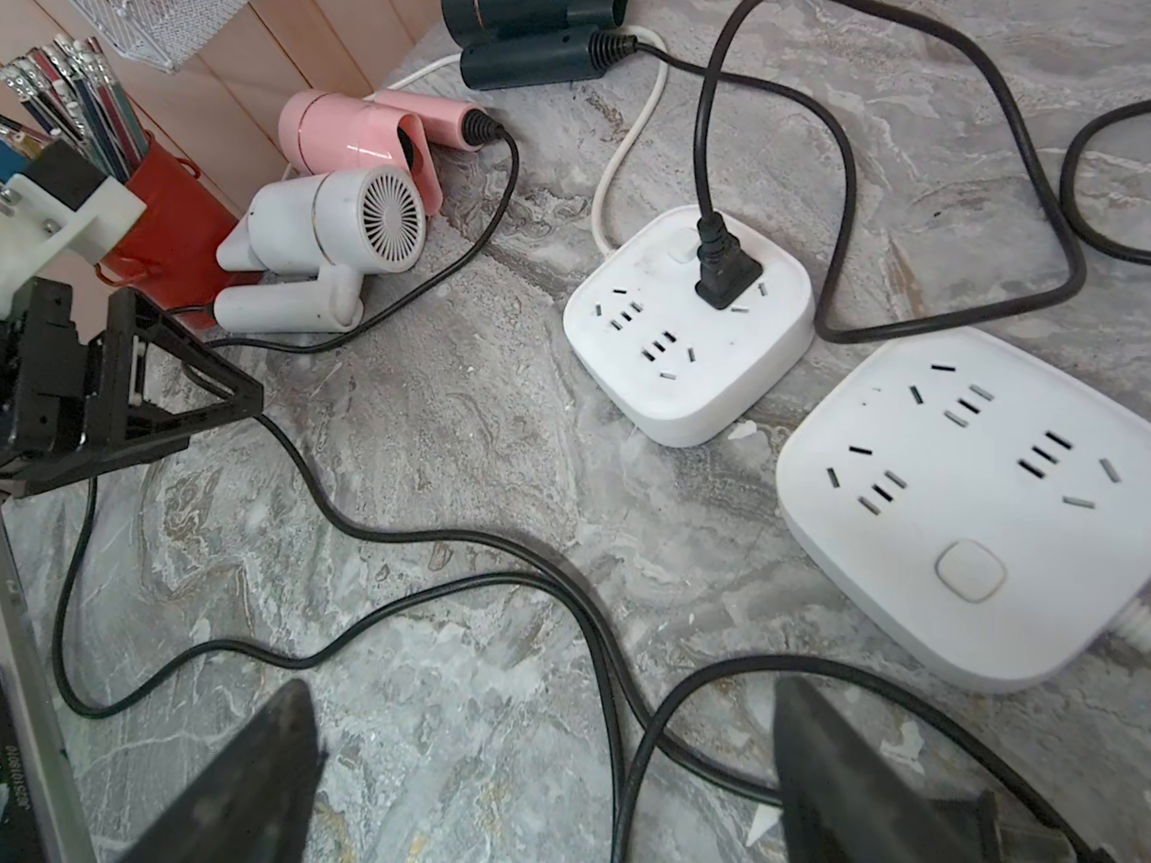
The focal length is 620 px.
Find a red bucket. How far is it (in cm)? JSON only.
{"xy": [165, 254], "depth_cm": 45.1}
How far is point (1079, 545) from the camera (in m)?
0.18
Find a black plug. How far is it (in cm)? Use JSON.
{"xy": [727, 266], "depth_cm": 26.5}
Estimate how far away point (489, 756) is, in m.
0.25
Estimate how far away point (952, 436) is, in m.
0.21
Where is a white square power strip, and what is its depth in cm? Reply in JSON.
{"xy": [984, 499], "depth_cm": 19.9}
